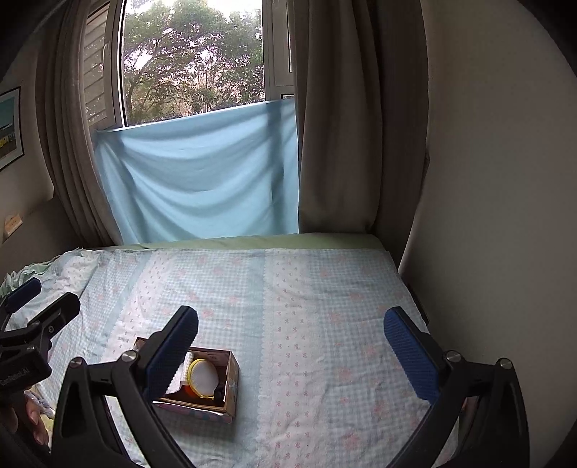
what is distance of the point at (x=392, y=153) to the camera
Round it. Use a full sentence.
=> In camera coordinates, the point at (x=392, y=153) has a depth of 0.80m.
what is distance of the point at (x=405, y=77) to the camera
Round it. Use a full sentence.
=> In camera coordinates, the point at (x=405, y=77) has a depth of 0.60m.
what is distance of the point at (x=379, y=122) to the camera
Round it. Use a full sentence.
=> In camera coordinates, the point at (x=379, y=122) has a depth of 0.73m.
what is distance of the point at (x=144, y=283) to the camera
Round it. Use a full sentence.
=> In camera coordinates, the point at (x=144, y=283) has a depth of 0.81m.
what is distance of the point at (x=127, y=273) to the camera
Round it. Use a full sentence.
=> In camera coordinates, the point at (x=127, y=273) has a depth of 0.85m.
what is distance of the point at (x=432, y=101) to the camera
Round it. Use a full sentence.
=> In camera coordinates, the point at (x=432, y=101) has a depth of 0.62m.
